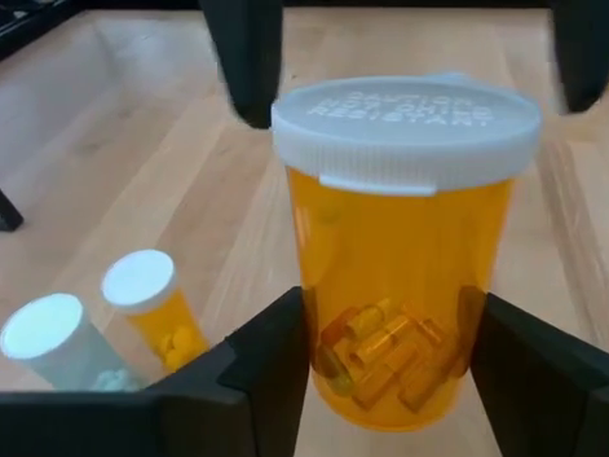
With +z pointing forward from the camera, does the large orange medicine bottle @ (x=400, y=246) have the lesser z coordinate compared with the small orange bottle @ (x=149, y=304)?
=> yes
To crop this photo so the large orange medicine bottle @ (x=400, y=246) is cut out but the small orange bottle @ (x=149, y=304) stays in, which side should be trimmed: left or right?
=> right
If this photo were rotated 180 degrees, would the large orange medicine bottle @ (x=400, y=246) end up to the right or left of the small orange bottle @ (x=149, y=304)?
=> left
